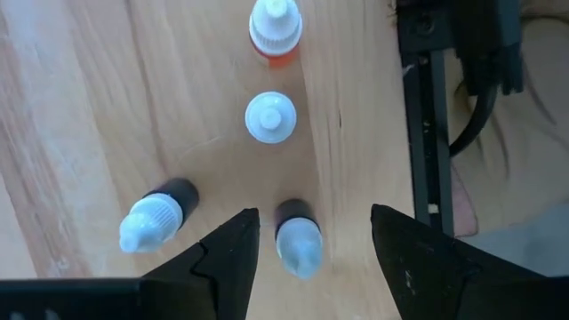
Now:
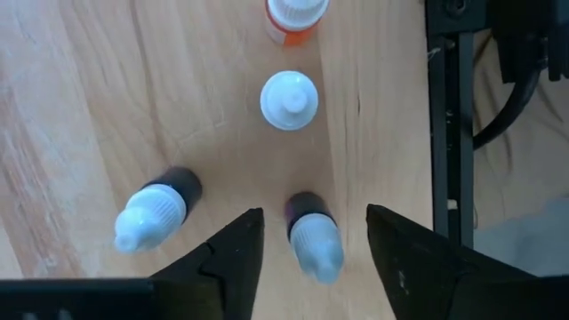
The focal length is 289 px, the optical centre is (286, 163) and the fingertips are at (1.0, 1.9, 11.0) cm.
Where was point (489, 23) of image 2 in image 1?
[454, 43]
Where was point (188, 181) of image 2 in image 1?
[185, 191]
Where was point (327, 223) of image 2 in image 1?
[310, 226]
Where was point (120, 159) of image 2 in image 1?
[125, 170]
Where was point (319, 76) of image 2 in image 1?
[303, 93]
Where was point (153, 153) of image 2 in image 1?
[154, 165]
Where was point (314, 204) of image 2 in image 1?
[301, 210]
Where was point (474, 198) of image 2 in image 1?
[455, 203]
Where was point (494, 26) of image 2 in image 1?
[458, 46]
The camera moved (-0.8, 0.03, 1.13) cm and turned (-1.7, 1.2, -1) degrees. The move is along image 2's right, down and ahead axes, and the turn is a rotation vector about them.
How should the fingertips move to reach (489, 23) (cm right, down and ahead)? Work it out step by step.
In image 1: (454, 43)
Lens distortion: small
With the camera's turn undone = (454, 43) rotated by (1.7, -1.2, 1) degrees = (450, 37)
Parallax in x = 450 - 489 = -39 px
Pixels from centre = 450 - 286 = 164 px
Depth = (focal length · move right - pixels from centre · move ahead) / parallax = (289 · (-0.8) - 164 · 1.13) / (-39) = (-231.2 - 185.32) / (-39) = -416.52 / (-39) = 10.7 cm
Right of the camera = (x - centre x) · depth / focal length = (489 - 286) · 10.7 / 289 = 7.5 cm
Down from the camera = (y - centre y) · depth / focal length = (23 - 163) · 10.7 / 289 = -5.2 cm
Offset = (right, down, depth) - fingertips = (7.5, -5.2, 10.7) - (1.0, 1.9, 11.0) = (6.5, -7.1, -0.3) cm
Between the fingers? no
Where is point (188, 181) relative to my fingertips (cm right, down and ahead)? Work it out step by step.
In image 1: (185, 191)
Lens distortion: small
With the camera's turn undone = (185, 191) rotated by (1.7, -1.2, 1) degrees = (178, 181)
Parallax in x = 178 - 188 = -10 px
Pixels from centre = 178 - 286 = -108 px
Depth = (focal length · move right - pixels from centre · move ahead) / parallax = (289 · (-0.8) - (-108) · 1.13) / (-10) = (-231.2 - (-122.04)) / (-10) = -109.16 / (-10) = 10.9 cm
Right of the camera = (x - centre x) · depth / focal length = (188 - 286) · 10.9 / 289 = -3.7 cm
Down from the camera = (y - centre y) · depth / focal length = (181 - 163) · 10.9 / 289 = 0.7 cm
Offset = (right, down, depth) - fingertips = (-3.7, 0.7, 10.9) - (1.0, 1.9, 11.0) = (-4.7, -1.2, -0.1) cm
Between the fingers? maybe
